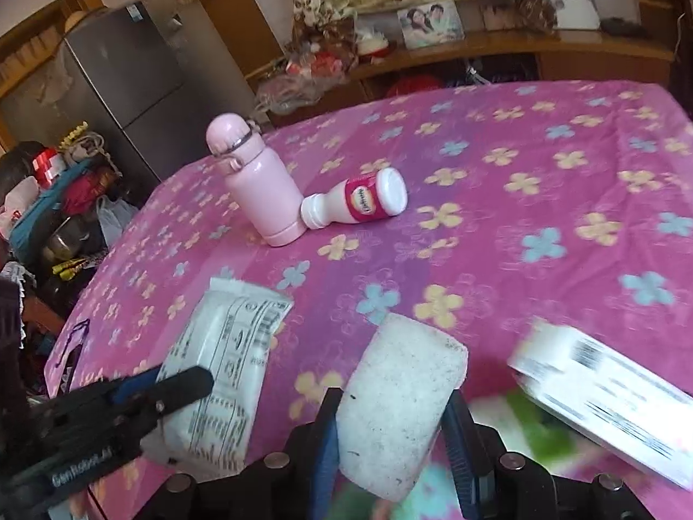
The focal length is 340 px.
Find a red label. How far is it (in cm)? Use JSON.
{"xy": [361, 198], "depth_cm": 31.1}
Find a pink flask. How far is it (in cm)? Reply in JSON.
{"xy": [258, 180], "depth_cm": 31.5}
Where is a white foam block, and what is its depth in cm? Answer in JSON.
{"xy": [391, 459], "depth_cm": 9.5}
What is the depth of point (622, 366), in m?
0.14
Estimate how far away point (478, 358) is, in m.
0.22
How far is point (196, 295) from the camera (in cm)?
39.9
